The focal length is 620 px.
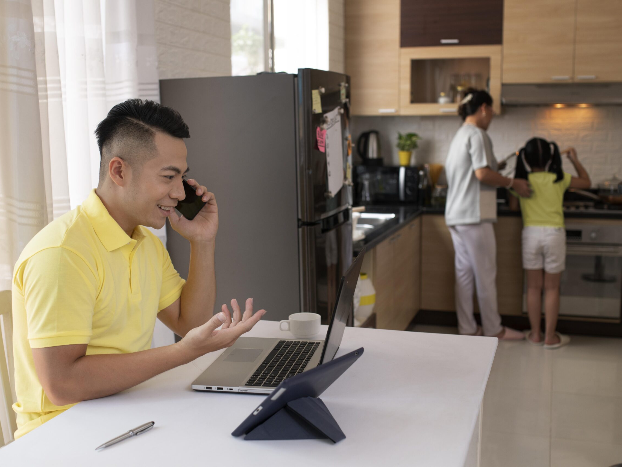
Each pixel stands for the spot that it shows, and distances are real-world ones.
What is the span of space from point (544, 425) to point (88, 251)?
230 centimetres

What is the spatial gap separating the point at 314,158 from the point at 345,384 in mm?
1271

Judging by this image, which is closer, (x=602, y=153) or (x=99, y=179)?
(x=99, y=179)

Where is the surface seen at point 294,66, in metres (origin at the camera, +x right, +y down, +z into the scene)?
(-0.11, -1.08, 4.03)

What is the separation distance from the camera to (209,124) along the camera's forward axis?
2.38 metres

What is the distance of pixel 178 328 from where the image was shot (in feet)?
5.54

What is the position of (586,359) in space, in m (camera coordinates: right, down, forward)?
(1.63, 0.74, 3.67)

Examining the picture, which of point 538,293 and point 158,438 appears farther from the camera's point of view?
point 538,293

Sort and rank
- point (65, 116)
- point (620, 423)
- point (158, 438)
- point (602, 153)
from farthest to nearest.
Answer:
point (602, 153) → point (620, 423) → point (65, 116) → point (158, 438)

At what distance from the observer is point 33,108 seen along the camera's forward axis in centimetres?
172

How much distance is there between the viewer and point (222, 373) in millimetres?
1325

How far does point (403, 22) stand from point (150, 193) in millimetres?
3392

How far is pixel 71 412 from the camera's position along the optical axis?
118cm

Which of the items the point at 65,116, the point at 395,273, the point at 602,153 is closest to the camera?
the point at 65,116

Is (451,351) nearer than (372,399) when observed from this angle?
No

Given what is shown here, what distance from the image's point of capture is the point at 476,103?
12.2 feet

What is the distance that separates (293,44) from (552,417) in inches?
104

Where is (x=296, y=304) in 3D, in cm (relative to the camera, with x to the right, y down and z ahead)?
(-6, 28, 246)

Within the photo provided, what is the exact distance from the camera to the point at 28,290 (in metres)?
1.21

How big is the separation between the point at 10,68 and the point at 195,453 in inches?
47.1

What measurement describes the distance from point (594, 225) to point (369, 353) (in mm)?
2966

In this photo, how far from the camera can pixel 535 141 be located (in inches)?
148

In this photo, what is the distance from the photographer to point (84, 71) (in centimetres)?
204
